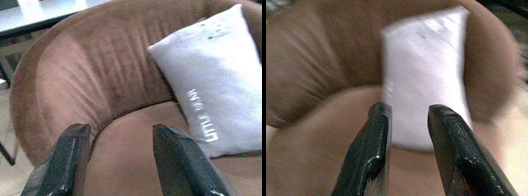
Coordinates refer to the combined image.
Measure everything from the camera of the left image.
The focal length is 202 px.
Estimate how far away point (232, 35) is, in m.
0.53
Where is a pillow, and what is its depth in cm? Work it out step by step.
Location: (214, 82)
Opposite edges: (193, 24), (250, 152)
Size in the image = sqrt((250 - 193)^2 + (152 - 24)^2) = 140 px
True size: about 37.0 cm
Distance from the camera = focal length * true size / size in the image = 202 * 37.0 / 140 = 53.4 cm
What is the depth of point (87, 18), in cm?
64.6
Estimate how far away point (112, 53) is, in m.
0.65
